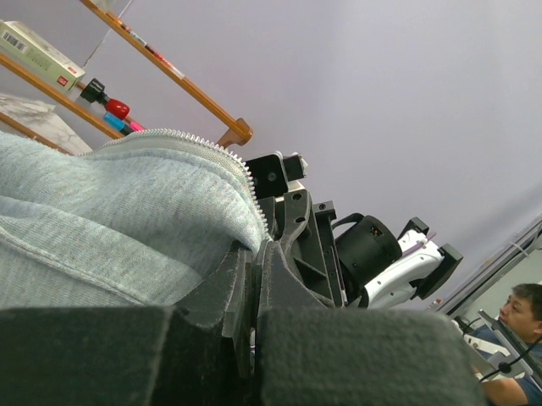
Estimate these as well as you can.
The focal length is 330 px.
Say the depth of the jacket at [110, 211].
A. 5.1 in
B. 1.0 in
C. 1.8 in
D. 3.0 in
A.
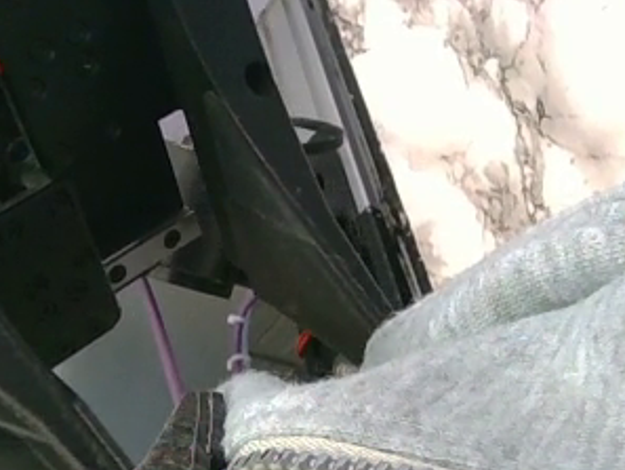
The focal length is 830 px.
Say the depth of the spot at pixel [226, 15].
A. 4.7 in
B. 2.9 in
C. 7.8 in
C.
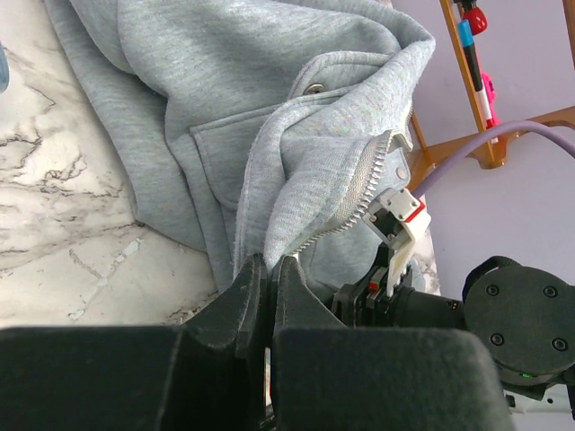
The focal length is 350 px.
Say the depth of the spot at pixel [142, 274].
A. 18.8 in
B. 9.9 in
B.
